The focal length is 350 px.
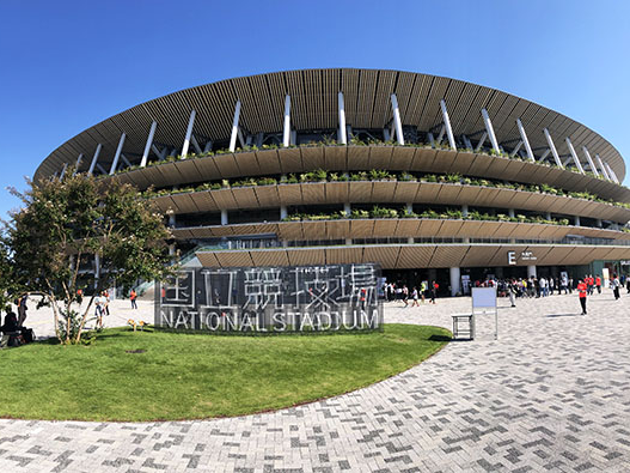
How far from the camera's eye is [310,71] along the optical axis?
33.4 meters

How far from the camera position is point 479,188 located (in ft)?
104

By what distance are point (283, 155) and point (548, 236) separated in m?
28.2

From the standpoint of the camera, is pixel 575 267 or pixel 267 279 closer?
pixel 267 279

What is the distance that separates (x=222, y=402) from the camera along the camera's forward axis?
21.9ft

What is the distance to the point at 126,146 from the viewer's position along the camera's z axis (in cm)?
4276

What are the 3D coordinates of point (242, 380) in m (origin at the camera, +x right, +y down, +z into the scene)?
(-1.66, 3.27, 8.01)

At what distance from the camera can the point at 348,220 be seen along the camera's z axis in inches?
1144

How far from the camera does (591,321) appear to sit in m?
14.4

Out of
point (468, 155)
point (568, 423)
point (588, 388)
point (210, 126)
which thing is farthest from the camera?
point (210, 126)

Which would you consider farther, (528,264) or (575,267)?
(575,267)

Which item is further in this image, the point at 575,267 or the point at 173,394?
the point at 575,267

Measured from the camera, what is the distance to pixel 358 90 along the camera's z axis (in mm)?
34857

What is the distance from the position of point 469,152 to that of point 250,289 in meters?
26.3

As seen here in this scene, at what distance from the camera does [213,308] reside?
14569 mm

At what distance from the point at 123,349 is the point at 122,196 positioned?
531 cm

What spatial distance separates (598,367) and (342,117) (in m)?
29.3

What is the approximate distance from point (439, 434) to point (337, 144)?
1079 inches

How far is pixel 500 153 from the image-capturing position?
3301 centimetres

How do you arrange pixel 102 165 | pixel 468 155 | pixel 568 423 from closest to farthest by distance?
pixel 568 423, pixel 468 155, pixel 102 165

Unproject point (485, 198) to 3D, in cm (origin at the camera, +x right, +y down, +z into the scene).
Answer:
(1633, -366, 3306)

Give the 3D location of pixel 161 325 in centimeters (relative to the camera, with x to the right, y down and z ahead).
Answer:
(-661, 382, 1526)

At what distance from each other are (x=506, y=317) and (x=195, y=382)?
50.1 feet
